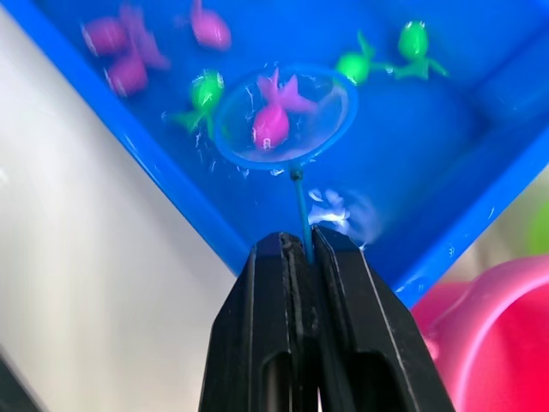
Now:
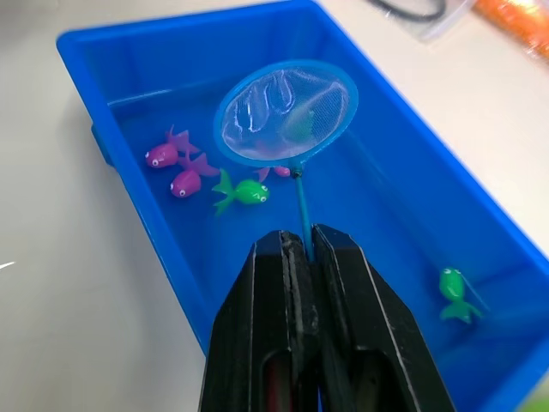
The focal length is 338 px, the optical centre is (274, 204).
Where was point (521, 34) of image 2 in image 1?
out of view
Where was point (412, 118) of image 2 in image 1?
out of view
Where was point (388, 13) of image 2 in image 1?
out of view
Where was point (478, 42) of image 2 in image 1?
out of view
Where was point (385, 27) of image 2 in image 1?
out of view
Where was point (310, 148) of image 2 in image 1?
moved
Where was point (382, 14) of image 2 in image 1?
out of view
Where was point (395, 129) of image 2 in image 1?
out of view
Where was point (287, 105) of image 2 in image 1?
out of view
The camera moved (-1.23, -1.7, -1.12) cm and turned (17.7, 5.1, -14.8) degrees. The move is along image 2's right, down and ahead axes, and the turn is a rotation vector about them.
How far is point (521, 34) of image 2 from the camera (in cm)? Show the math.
In image 1: out of view, so can't triangulate
Depth by eye ≈ 47.9 cm
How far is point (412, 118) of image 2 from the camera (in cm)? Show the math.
In image 1: out of view, so can't triangulate
Depth by eye ≈ 22.6 cm
